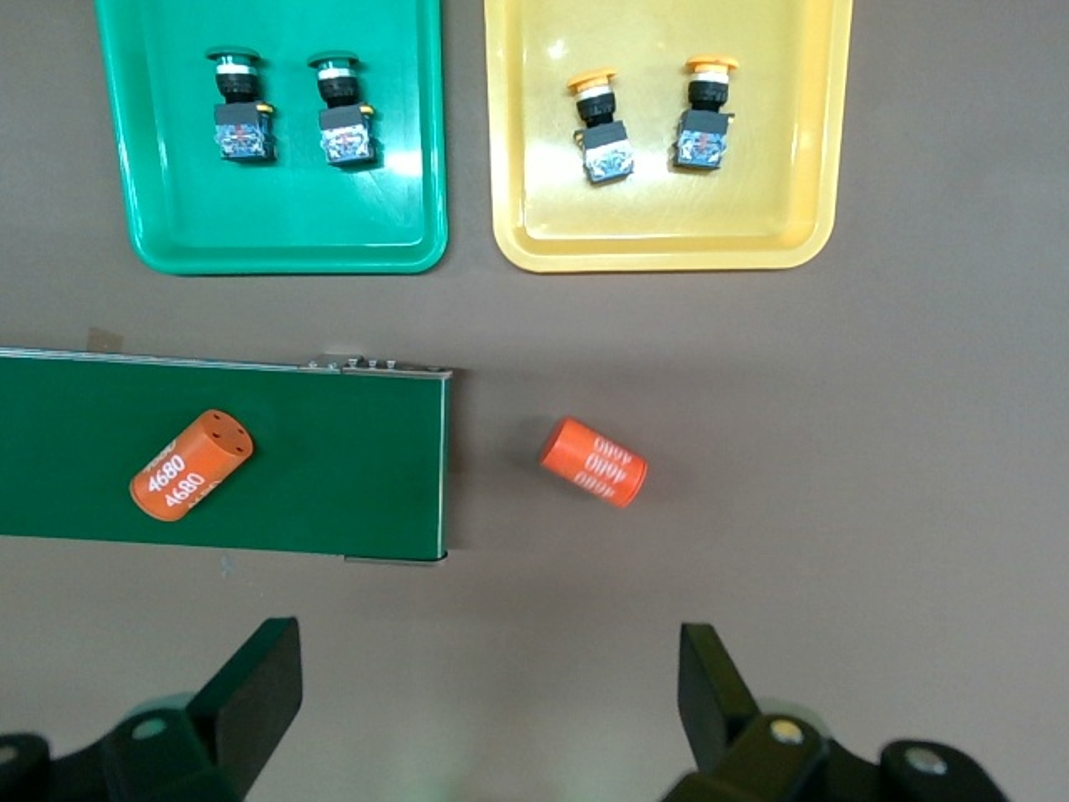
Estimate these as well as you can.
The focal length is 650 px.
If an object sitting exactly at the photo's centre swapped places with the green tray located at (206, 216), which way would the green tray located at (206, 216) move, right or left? Right
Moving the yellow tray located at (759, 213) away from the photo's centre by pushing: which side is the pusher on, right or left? Left
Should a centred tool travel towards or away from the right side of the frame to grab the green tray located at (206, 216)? Away from
